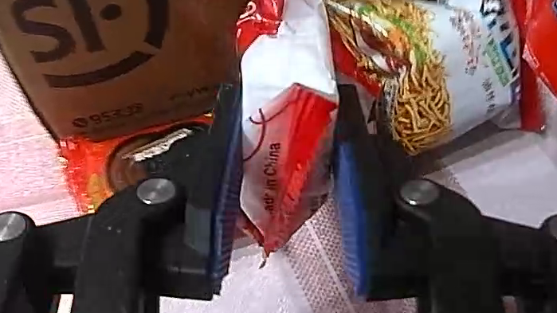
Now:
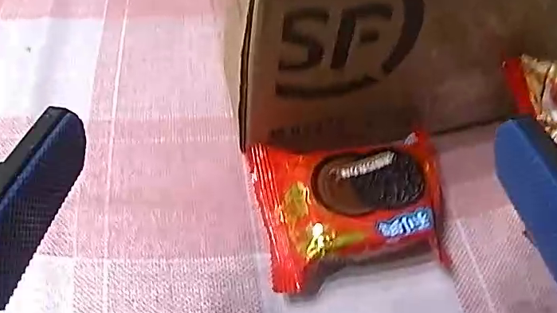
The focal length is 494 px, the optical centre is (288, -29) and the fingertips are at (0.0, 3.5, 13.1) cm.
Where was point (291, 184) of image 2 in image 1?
[90, 174]
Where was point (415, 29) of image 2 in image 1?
out of view
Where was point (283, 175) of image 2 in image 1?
[86, 166]
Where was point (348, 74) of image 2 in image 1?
[114, 53]
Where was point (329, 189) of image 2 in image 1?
[122, 176]
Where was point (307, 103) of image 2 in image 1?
[89, 90]
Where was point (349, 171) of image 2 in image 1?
[143, 154]
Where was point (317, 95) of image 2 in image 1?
[95, 81]
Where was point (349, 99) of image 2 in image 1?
[131, 79]
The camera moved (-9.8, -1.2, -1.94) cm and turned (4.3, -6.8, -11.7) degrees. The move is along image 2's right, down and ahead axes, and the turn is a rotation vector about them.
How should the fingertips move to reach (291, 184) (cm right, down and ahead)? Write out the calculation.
In image 1: (90, 174)
Lens distortion: too large to triangulate
Depth by eye ≈ 24.8 cm
Right of the camera ≈ 0.2 cm
Down from the camera ≈ 11.5 cm
Offset = (right, down, depth) - fingertips = (0.2, 11.5, 24.8) - (0.0, 3.5, 13.1) = (0.2, 8.0, 11.7) cm
Would the fingertips close on that exact spot? no
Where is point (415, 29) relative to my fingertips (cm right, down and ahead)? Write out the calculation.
In image 1: out of view, so can't triangulate
Depth by eye ≈ 24.5 cm
Right of the camera ≈ 6.5 cm
Down from the camera ≈ 2.9 cm
Offset = (right, down, depth) - fingertips = (6.5, 2.9, 24.5) - (0.0, 3.5, 13.1) = (6.5, -0.6, 11.4) cm
Would the fingertips close on that exact spot? no
